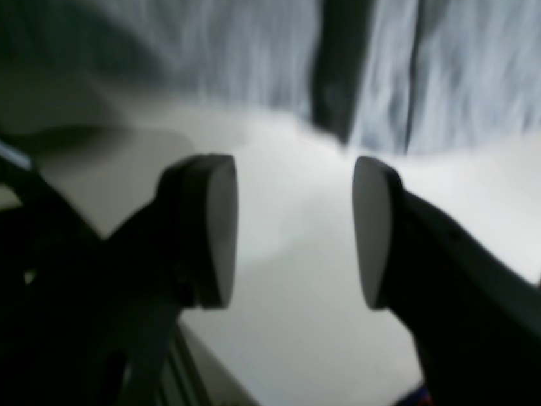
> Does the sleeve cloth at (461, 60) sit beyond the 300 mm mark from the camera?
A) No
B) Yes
A)
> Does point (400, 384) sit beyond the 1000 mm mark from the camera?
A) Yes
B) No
B)
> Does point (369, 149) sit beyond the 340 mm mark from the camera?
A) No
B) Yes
A)
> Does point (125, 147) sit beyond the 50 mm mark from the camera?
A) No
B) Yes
B)
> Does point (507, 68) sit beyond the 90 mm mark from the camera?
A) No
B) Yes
B)
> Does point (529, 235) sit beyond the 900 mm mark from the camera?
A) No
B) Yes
A)
